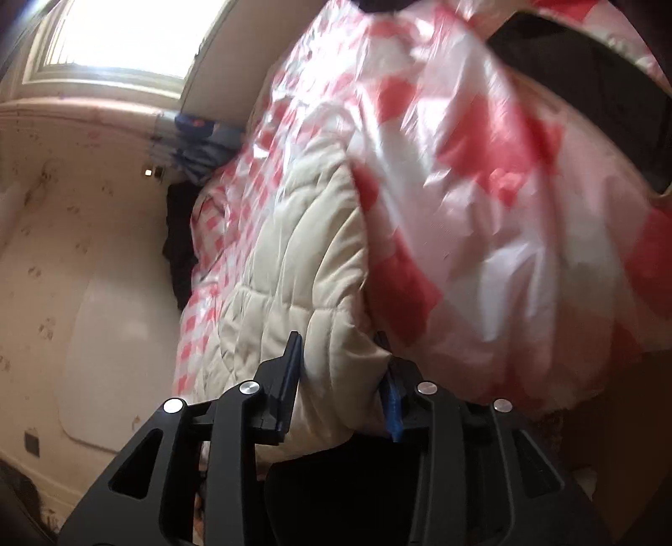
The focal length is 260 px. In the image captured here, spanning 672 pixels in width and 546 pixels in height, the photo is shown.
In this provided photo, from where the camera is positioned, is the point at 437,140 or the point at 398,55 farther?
the point at 398,55

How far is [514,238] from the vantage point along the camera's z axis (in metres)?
0.10

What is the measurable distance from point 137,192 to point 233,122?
0.76 metres

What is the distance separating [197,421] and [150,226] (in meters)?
1.65

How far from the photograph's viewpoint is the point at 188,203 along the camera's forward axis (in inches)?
44.01

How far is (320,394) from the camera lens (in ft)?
0.33

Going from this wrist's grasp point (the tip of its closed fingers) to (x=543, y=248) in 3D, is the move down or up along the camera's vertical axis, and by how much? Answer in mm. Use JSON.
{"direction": "up", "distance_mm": 48}

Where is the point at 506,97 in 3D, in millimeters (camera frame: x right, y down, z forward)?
(102, -105, 100)

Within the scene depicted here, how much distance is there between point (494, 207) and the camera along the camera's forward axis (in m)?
0.11

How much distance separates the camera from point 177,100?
86.9 cm

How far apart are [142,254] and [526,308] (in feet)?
5.08

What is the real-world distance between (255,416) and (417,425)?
0.161 feet

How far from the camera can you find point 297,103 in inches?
23.29

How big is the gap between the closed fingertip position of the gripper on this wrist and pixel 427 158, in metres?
0.13

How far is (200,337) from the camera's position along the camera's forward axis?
698mm

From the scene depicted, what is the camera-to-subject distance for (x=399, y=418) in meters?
0.07

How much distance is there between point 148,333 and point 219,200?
0.68m

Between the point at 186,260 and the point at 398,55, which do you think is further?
the point at 186,260

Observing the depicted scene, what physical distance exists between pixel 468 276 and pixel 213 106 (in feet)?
4.26

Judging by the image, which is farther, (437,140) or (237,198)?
(237,198)

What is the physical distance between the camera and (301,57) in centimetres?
61.1

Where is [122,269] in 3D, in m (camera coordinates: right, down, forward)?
(-1.098, -0.020, 1.003)

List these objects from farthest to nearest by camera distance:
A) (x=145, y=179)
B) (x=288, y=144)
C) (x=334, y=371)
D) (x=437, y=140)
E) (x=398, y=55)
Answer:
1. (x=145, y=179)
2. (x=288, y=144)
3. (x=398, y=55)
4. (x=437, y=140)
5. (x=334, y=371)

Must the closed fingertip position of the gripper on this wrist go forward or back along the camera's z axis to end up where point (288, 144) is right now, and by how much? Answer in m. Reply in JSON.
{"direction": "forward", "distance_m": 0.401}

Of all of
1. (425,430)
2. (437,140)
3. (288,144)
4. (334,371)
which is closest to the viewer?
(425,430)

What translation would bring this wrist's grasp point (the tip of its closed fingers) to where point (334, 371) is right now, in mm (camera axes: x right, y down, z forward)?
(-1, 1, -35)

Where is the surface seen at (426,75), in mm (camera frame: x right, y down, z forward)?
(76, -163, 155)
